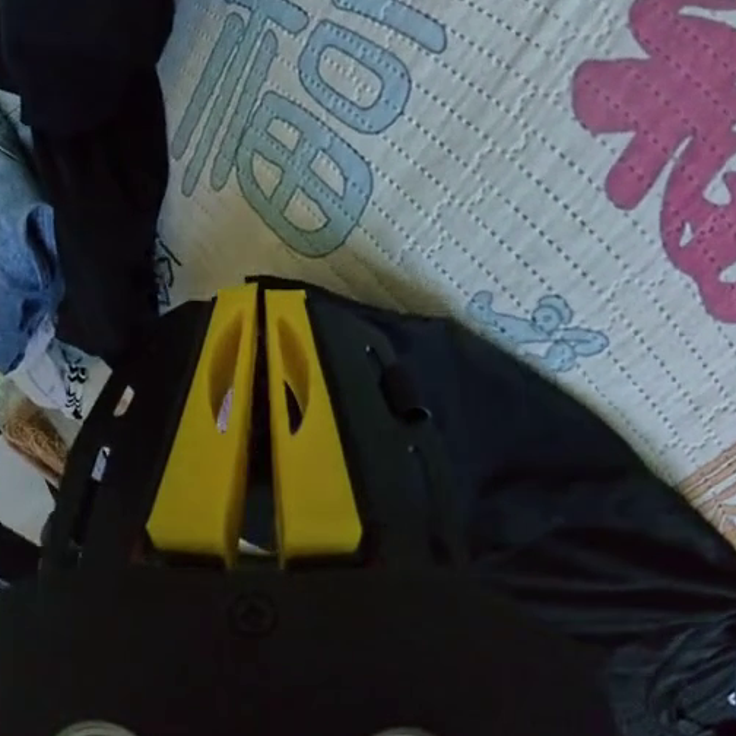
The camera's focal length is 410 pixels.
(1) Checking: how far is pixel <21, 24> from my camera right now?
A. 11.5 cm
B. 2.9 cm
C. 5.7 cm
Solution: A. 11.5 cm
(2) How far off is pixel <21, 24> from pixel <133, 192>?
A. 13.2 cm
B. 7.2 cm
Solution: A. 13.2 cm
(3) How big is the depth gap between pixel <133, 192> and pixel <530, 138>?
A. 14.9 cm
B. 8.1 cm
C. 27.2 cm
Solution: B. 8.1 cm
